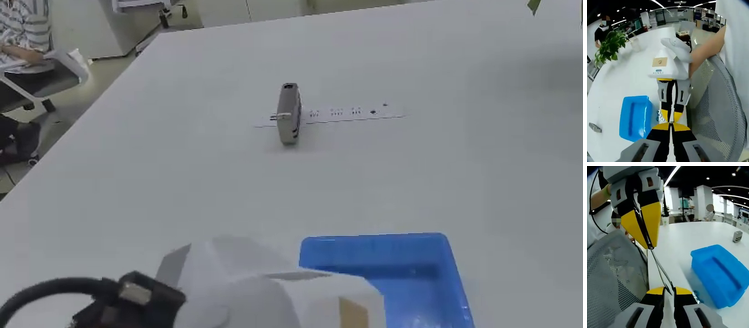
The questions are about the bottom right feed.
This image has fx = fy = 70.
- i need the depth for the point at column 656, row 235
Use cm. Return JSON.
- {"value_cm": 6.8}
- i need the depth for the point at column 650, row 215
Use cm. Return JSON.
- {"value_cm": 6.3}
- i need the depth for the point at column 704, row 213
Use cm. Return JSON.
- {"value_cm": 306.1}
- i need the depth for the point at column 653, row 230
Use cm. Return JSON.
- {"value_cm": 6.6}
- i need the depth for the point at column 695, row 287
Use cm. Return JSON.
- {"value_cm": 14.2}
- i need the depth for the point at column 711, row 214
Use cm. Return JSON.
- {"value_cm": 159.6}
